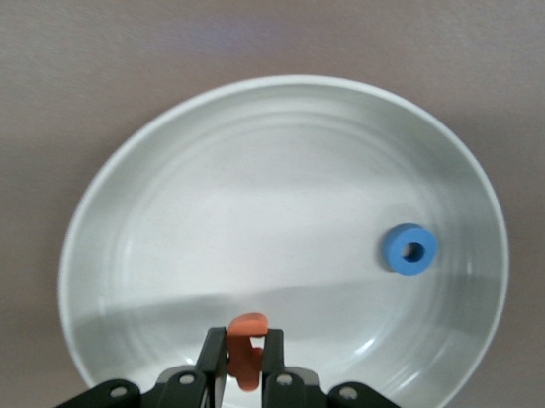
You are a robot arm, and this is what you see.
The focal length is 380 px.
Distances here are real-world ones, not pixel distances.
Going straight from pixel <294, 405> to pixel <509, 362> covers 18.0 cm.
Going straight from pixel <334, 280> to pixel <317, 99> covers 9.0 cm.
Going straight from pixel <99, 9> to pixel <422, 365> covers 22.5 cm.
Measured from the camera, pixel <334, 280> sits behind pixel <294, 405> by 8.7 cm.
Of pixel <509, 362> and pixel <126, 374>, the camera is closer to pixel <126, 374>.
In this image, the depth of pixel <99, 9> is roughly 15.1 cm.
